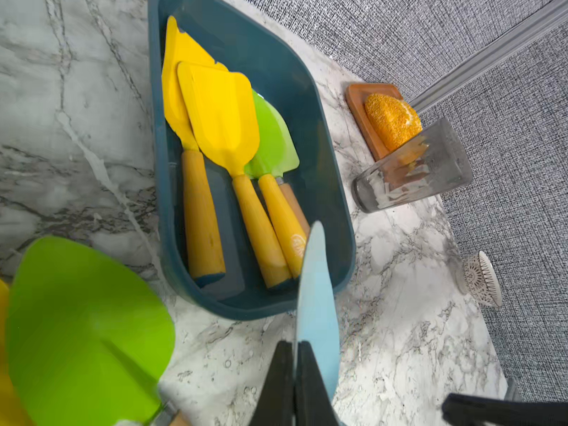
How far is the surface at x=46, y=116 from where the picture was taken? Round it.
It's roughly 16 cm from the lens.

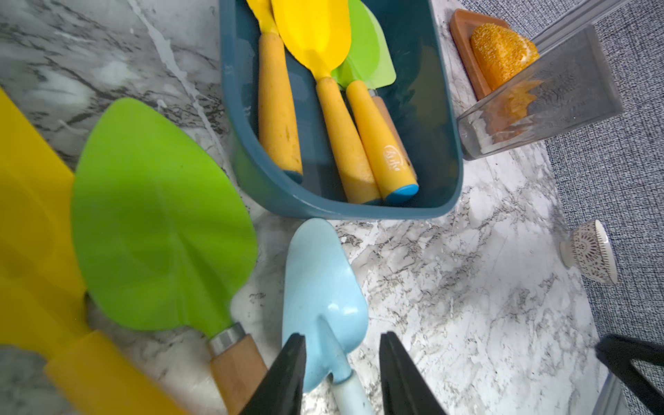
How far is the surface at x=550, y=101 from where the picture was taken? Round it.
It's roughly 22 cm from the lens.

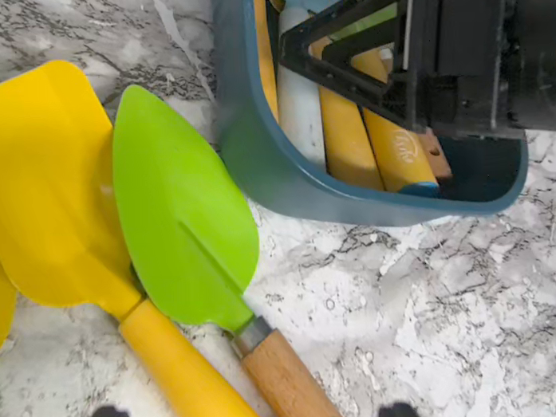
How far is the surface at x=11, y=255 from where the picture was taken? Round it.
It's roughly 19 cm from the lens.

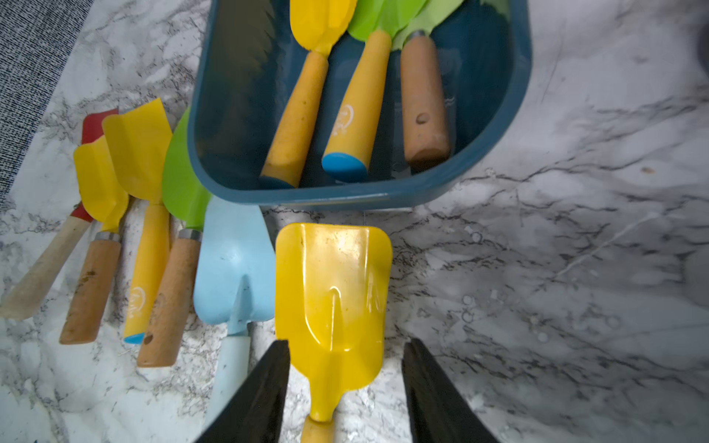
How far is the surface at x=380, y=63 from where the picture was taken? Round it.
It's roughly 16 cm from the lens.

